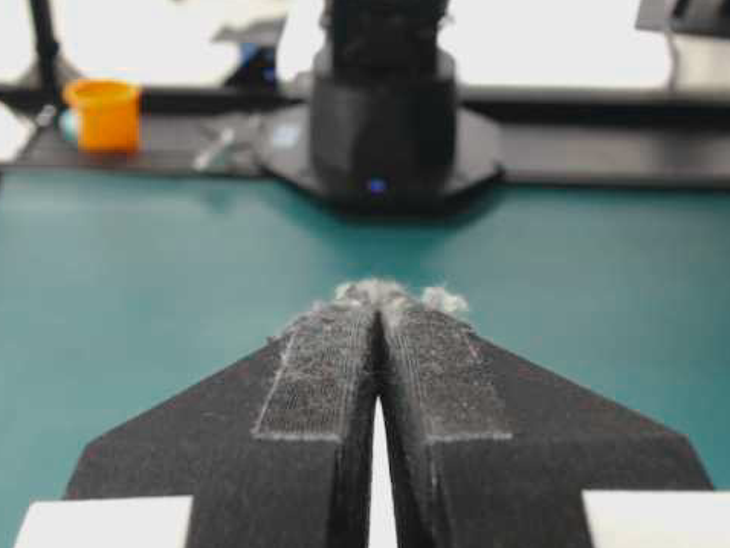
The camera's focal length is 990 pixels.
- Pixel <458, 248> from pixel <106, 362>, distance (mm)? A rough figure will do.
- 271 mm
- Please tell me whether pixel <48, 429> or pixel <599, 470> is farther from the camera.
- pixel <48, 429>
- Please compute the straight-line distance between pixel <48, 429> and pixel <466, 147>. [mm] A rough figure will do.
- 435 mm
